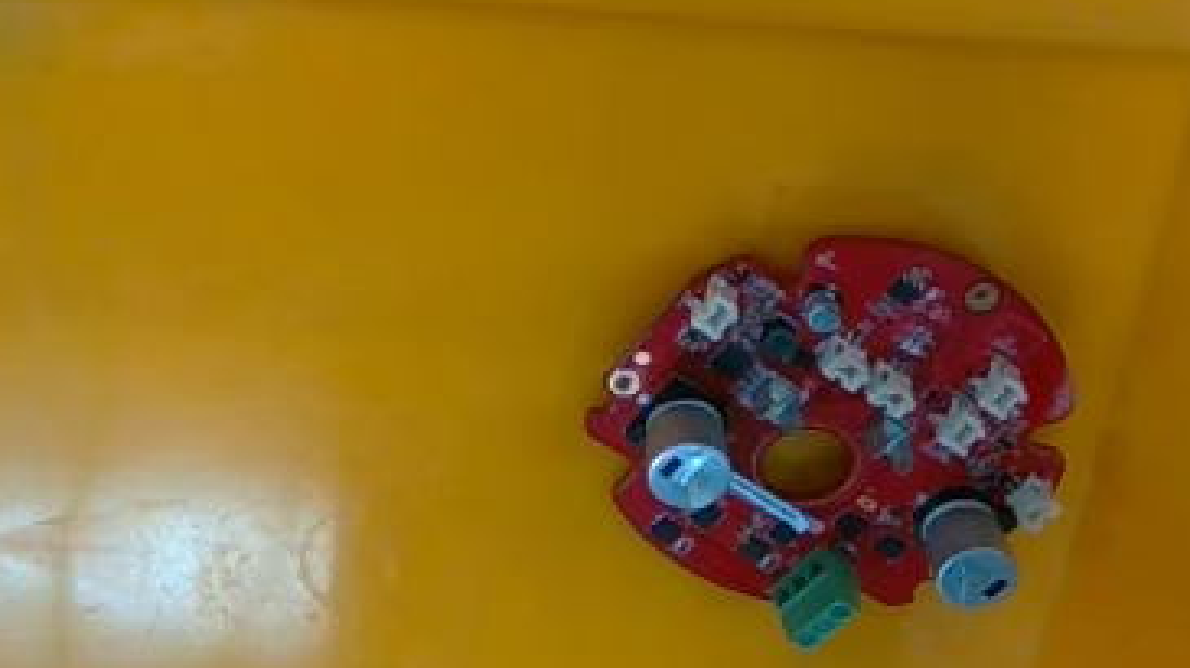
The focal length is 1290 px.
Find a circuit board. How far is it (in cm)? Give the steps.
Position in the image: (917, 379)
Edges: (601, 407), (1038, 429)
Size in the image = √((1038 − 601)² + (429 − 407)²) = 438 px
True size ≈ 8.6 cm
Depth = focal length × true size ÷ size in the image = 1290 × 8.6 ÷ 438 = 25.3 cm
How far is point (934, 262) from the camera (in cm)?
23.7
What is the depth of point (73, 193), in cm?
24.3
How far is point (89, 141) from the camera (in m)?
0.239
